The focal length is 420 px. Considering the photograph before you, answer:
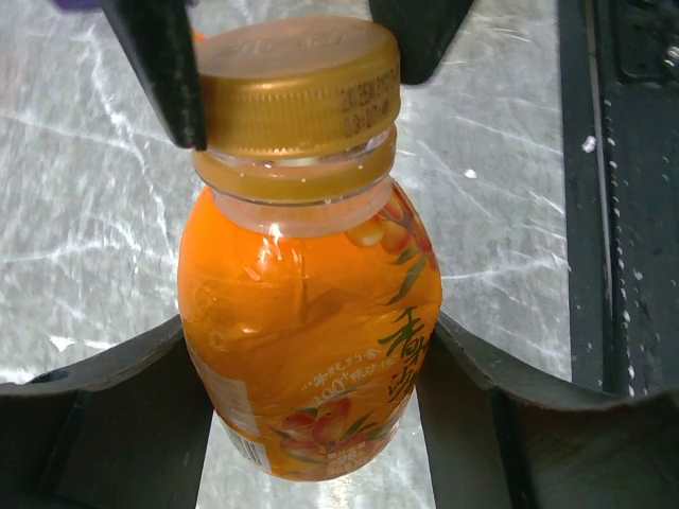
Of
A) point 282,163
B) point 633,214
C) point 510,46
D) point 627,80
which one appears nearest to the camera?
point 282,163

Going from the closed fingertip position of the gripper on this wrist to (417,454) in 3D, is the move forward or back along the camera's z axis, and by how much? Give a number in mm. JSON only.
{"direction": "forward", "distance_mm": 140}

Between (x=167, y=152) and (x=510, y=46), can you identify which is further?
(x=167, y=152)

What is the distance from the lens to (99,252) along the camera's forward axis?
1.270 feet

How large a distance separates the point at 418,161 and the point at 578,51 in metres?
0.178

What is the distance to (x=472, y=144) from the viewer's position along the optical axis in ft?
1.161

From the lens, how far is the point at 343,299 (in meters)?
0.085

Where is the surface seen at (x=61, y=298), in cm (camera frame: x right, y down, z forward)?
(-25.6, 3.8, 37.9)

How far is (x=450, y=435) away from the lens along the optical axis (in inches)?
3.87

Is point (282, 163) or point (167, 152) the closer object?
point (282, 163)

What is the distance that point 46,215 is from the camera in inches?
16.20

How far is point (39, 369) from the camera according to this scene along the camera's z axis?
0.361 meters

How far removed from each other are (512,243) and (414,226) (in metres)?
0.260

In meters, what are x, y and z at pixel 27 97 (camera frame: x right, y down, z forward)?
(-0.355, -0.183, 0.469)

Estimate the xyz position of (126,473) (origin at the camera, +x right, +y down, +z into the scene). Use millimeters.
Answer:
(-39, 40, 76)

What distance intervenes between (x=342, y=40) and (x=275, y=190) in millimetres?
27

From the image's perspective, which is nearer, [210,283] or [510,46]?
[210,283]

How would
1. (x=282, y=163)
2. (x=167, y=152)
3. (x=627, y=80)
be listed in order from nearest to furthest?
(x=282, y=163) < (x=627, y=80) < (x=167, y=152)

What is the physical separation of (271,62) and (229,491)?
32.2 centimetres

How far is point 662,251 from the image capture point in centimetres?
30.0

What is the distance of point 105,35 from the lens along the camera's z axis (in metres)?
0.478

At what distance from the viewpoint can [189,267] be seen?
0.090 m

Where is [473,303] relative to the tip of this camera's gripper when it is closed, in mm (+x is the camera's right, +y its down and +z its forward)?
(109, 18, 165)

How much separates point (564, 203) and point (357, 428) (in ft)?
0.958

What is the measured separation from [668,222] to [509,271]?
12.1cm

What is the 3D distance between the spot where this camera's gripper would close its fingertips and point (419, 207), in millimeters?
217

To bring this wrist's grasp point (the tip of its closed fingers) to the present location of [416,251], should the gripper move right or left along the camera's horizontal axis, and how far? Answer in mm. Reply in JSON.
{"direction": "right", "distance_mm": 23}
